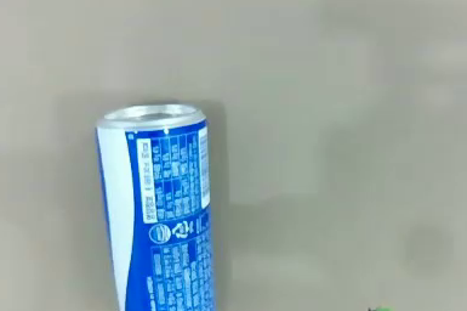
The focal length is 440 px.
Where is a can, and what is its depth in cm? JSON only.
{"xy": [153, 146], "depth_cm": 17.6}
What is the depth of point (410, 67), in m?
0.212
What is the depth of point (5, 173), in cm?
23.7
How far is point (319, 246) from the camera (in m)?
0.245
